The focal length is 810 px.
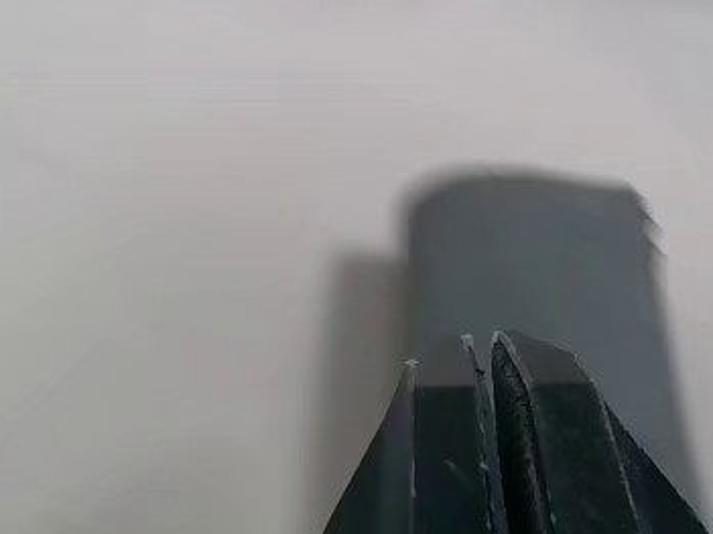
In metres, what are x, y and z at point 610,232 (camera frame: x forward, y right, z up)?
(0.179, 0.058, 0.008)

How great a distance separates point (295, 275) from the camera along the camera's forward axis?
0.186 m

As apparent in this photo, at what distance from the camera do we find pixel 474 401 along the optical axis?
74mm

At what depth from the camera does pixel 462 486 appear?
6.5cm

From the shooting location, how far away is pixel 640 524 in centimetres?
6.2

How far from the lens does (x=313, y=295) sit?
0.183 meters

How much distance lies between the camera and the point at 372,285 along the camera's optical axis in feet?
0.600

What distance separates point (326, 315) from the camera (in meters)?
0.179

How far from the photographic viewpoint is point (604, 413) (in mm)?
72

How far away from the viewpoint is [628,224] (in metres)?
0.184
